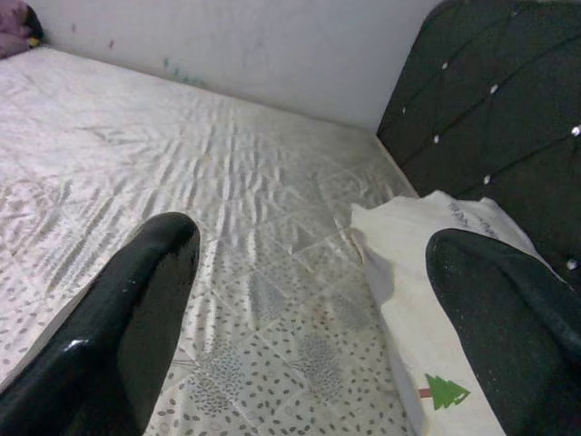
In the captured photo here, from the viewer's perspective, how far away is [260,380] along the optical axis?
474mm

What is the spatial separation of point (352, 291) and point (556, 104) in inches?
21.34

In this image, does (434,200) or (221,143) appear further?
(221,143)

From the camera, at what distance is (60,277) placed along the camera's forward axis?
1.686 ft

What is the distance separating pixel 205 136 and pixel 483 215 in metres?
0.723

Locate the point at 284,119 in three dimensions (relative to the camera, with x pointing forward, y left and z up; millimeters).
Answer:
(1328, 29, 350)

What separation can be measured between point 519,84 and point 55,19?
1.404m

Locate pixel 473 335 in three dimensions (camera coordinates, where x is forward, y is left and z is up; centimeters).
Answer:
(8.5, -4.2, -2.8)

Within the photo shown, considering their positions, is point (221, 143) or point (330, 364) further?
point (221, 143)

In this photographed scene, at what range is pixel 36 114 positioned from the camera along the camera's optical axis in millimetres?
861

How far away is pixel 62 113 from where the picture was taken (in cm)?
90.2

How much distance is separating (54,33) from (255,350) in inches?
52.17

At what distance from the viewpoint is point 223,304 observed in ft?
1.829

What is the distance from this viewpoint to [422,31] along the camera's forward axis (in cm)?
126.6

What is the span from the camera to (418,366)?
0.471m

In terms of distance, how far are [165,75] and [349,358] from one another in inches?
47.45

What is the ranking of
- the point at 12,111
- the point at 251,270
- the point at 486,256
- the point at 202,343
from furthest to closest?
the point at 12,111 → the point at 251,270 → the point at 202,343 → the point at 486,256

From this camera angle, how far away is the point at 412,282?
0.566m

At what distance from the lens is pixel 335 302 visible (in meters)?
0.637

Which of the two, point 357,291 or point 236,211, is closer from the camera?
point 357,291

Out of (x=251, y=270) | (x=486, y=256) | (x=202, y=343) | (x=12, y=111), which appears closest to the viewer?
(x=486, y=256)

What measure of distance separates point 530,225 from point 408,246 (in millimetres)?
285

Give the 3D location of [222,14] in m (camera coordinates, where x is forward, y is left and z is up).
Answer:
(1.246, 0.237, 0.686)
